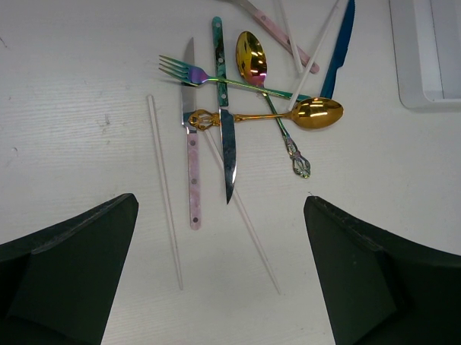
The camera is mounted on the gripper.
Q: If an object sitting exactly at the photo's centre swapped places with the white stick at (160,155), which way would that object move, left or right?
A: Left
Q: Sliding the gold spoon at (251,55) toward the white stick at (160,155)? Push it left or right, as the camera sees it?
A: Left
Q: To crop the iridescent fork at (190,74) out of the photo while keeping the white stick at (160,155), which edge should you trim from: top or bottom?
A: Top
